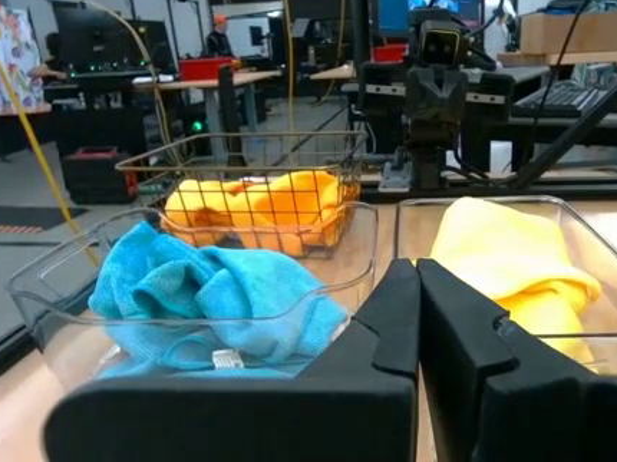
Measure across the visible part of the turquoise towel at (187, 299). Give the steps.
Real size ~ 20.5 cm
Opposite edges: (89, 298), (333, 301)
Apparent size = sqrt((333 - 89)**2 + (301 - 298)**2) = 244 px
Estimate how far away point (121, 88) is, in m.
3.97
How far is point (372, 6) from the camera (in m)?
1.19
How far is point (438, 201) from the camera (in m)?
0.75
